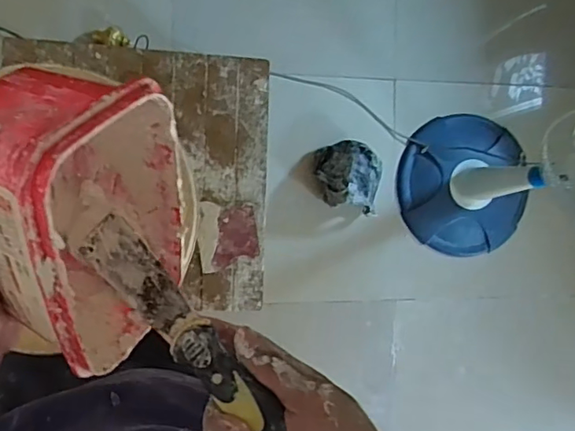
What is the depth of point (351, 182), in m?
1.383
